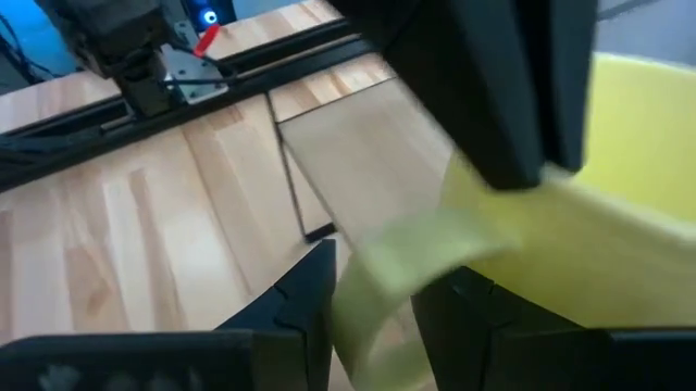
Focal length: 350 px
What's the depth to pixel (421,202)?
17.8 cm

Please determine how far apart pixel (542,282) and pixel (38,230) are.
44.7 cm

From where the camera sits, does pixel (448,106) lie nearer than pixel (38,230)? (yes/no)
yes

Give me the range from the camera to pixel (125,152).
40.9 cm

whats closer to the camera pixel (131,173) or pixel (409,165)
pixel (409,165)

